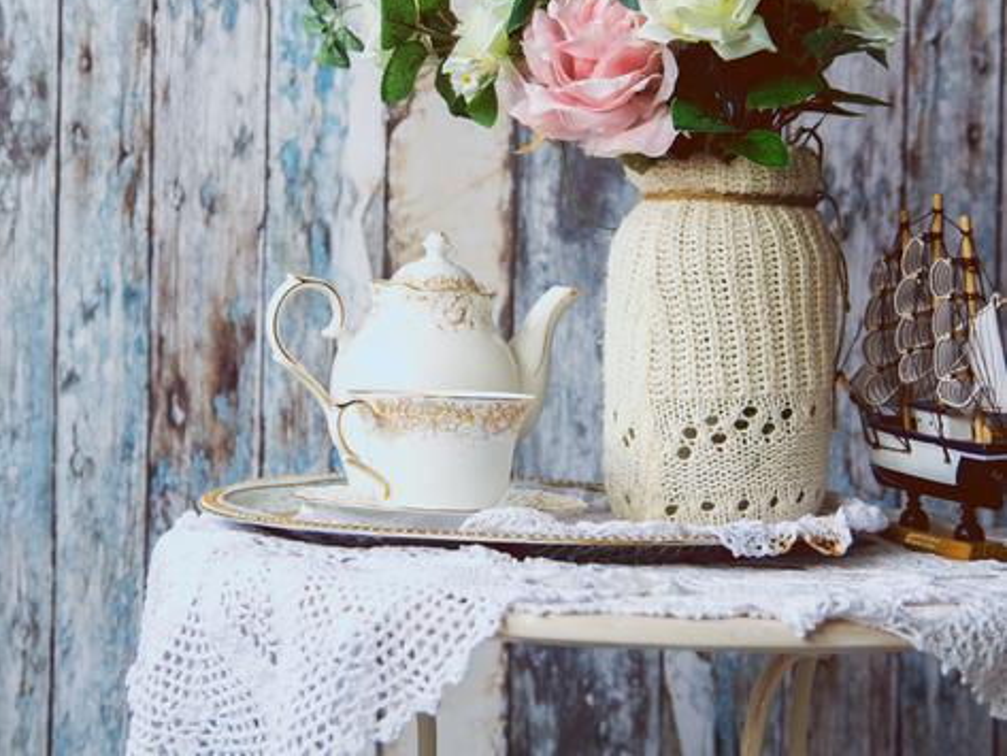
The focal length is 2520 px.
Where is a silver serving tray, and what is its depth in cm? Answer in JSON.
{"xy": [418, 531], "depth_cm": 138.3}
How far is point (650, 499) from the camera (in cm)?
146.6
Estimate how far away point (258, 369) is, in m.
1.930
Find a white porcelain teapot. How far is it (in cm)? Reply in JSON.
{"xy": [426, 335], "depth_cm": 150.3}
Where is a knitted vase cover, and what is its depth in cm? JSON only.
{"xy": [722, 346], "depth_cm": 145.1}
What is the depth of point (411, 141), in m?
1.923
